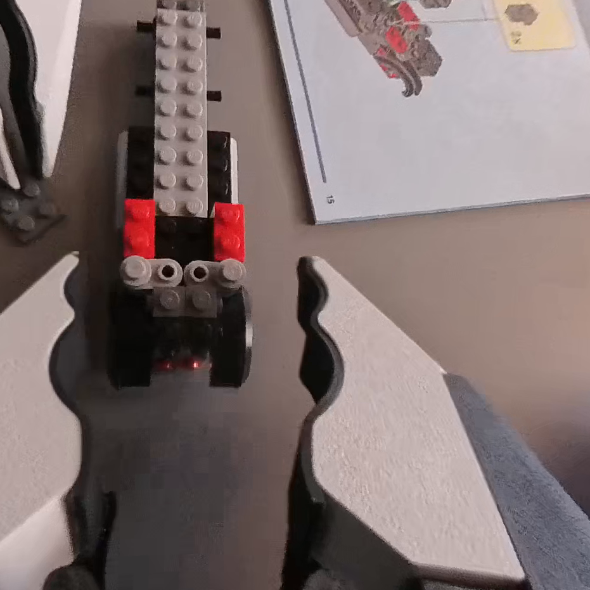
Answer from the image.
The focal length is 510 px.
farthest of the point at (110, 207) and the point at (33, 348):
The point at (110, 207)
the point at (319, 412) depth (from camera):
88 mm
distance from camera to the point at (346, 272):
176 mm
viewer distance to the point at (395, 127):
194 mm
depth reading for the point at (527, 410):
182 mm
